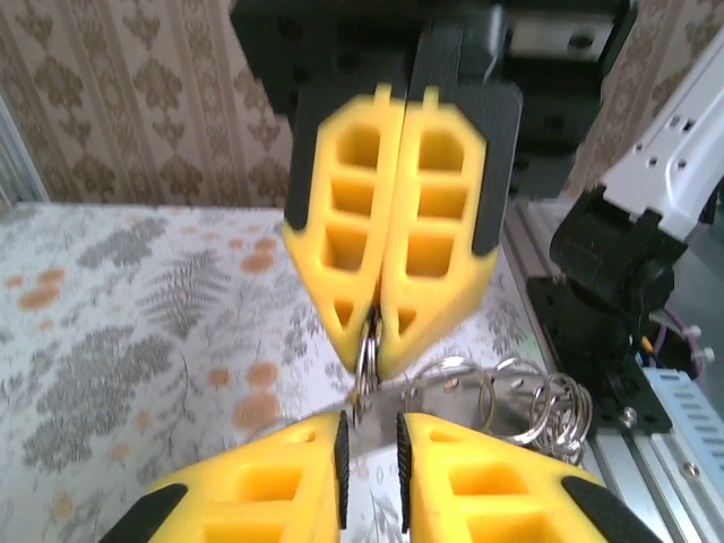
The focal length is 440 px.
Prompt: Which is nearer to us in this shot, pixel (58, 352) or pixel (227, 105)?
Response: pixel (58, 352)

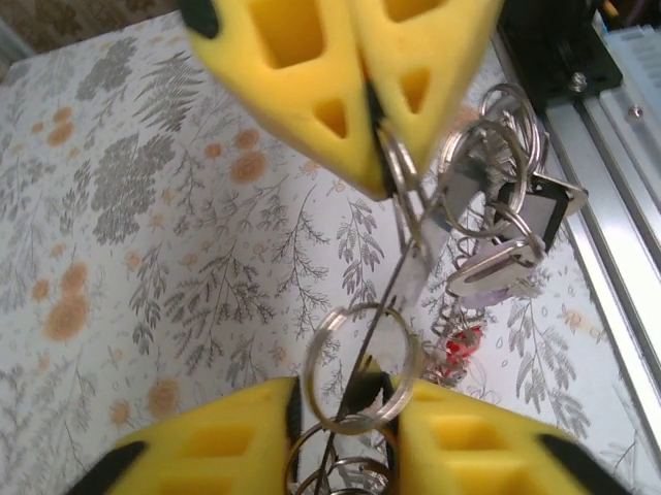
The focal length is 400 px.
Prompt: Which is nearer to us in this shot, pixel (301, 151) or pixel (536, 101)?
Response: pixel (301, 151)

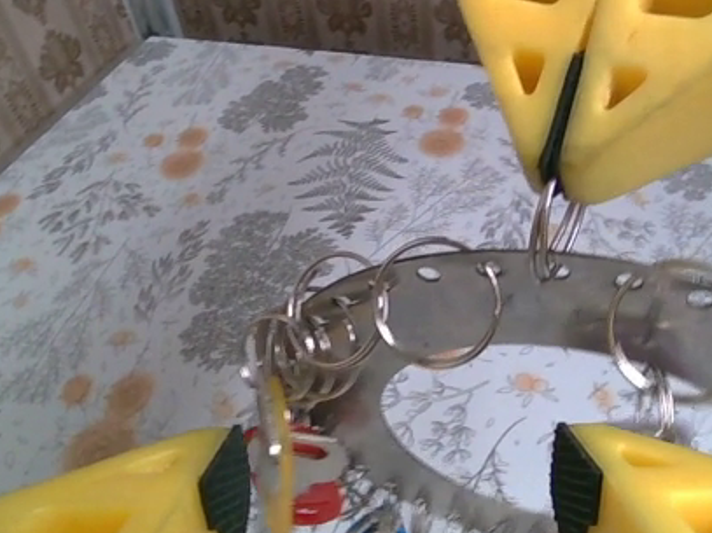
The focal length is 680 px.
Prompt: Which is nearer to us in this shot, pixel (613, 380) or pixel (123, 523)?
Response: pixel (123, 523)

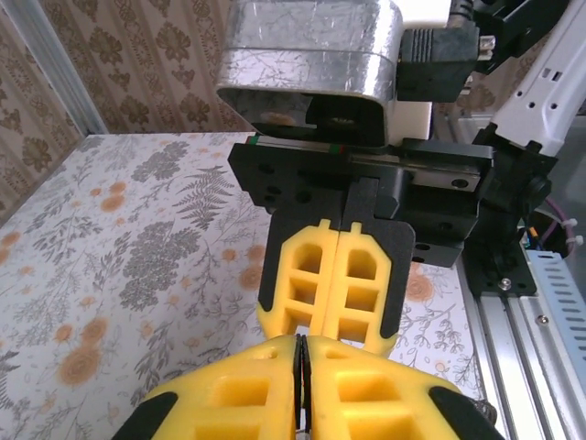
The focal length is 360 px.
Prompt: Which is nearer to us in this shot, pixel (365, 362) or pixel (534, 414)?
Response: pixel (365, 362)

